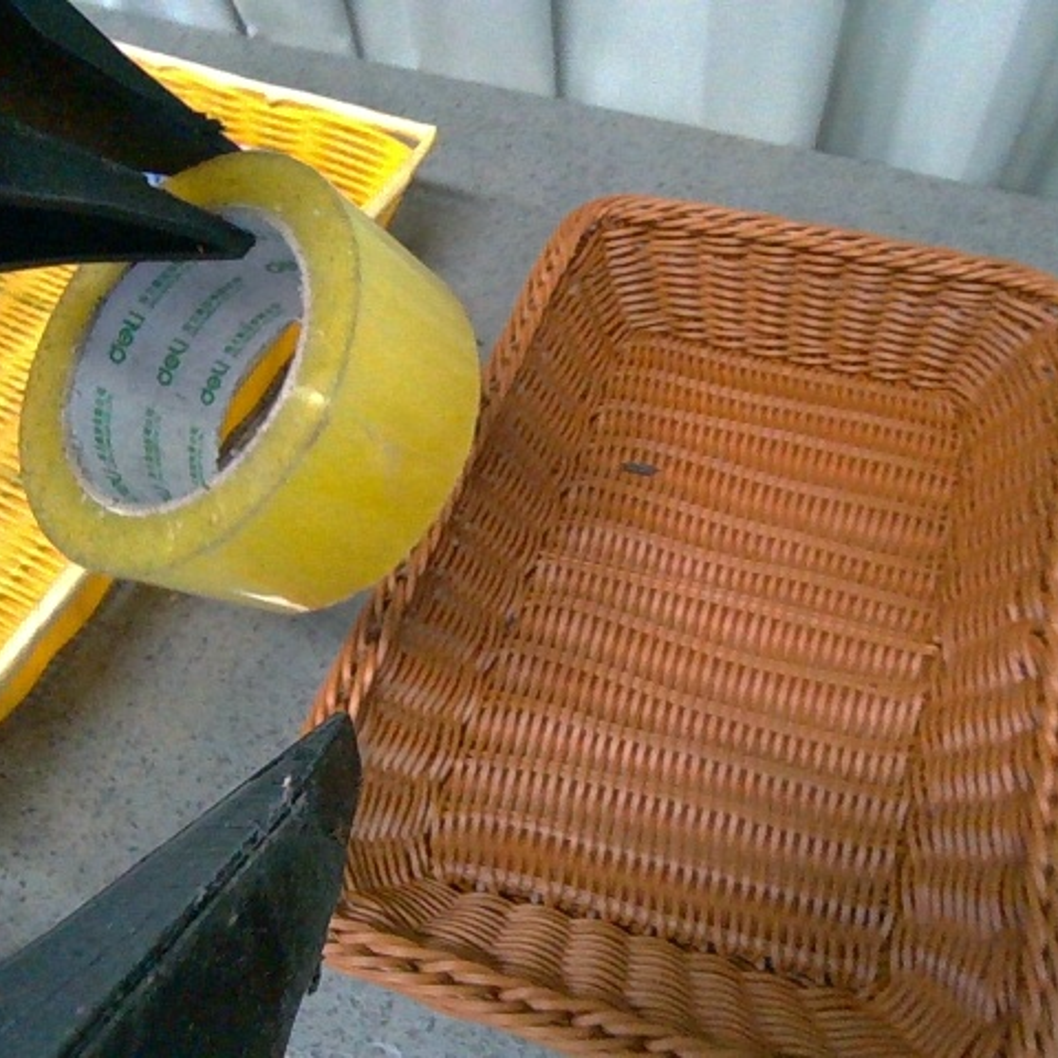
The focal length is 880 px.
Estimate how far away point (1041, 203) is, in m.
0.522
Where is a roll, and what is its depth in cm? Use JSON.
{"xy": [157, 417], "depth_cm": 24.3}
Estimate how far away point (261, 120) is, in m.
0.471
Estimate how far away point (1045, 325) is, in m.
0.380
